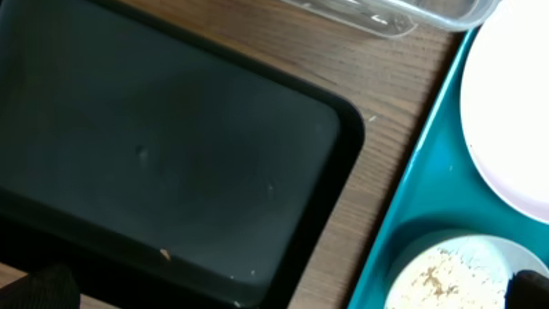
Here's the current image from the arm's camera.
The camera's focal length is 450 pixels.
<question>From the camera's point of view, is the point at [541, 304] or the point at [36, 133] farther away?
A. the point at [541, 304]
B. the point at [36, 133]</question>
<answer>B.</answer>
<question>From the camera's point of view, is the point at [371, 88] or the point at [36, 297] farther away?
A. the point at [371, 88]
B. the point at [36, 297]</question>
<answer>A.</answer>
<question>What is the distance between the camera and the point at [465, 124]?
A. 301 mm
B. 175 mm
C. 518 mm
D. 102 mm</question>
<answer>A.</answer>
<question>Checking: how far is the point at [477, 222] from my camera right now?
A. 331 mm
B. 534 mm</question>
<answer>A.</answer>
